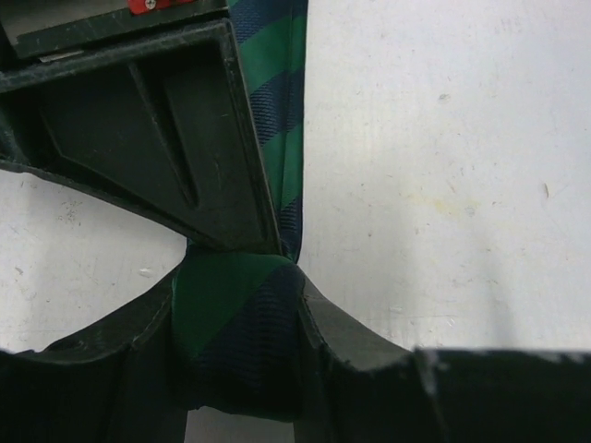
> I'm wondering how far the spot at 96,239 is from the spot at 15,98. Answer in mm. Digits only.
71
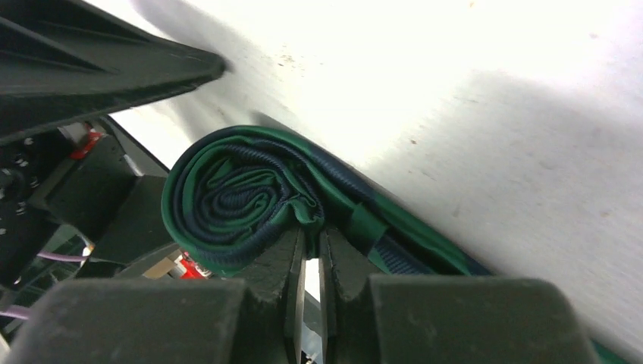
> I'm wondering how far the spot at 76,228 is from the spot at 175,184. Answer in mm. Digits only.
75
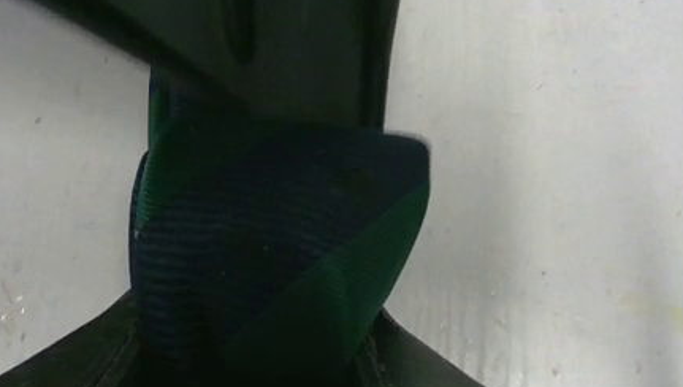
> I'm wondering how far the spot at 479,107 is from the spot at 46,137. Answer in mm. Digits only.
102
